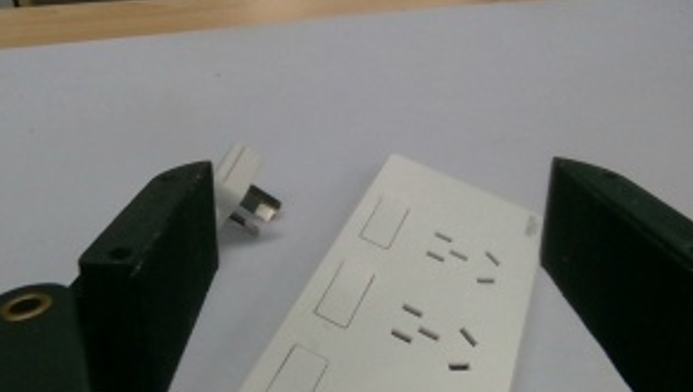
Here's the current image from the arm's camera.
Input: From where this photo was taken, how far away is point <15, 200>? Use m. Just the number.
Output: 0.236
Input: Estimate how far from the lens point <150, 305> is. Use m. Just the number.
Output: 0.070
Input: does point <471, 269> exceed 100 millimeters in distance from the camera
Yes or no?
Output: Yes
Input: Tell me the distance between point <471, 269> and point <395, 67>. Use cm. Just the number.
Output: 19.7
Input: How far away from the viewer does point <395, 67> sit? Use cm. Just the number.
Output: 37.8
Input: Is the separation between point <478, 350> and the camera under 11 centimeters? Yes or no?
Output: No
